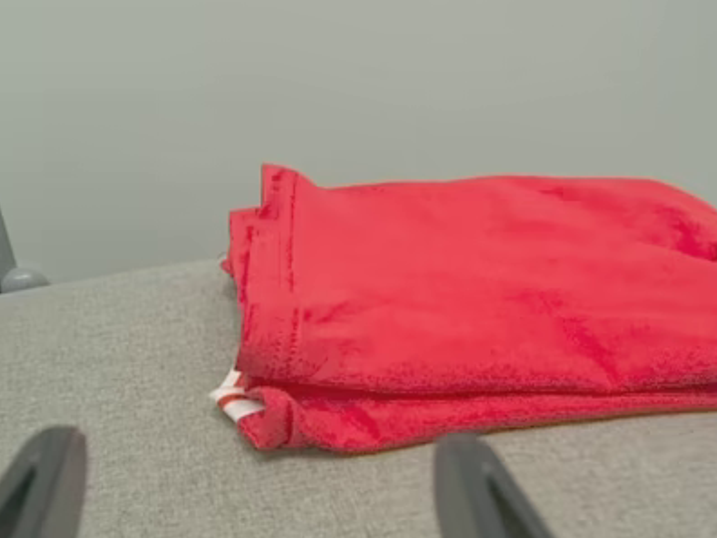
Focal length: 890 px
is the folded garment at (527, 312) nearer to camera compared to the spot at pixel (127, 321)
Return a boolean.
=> True
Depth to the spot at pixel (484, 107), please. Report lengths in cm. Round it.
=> The depth is 71 centimetres.
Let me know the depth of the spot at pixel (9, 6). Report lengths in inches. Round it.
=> Maybe 24 inches.
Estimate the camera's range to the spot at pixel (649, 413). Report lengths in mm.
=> It's about 294 millimetres away.
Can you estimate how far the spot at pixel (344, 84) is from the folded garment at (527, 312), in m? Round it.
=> Roughly 0.41 metres in a straight line.
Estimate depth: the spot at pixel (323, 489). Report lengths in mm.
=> 262 millimetres.
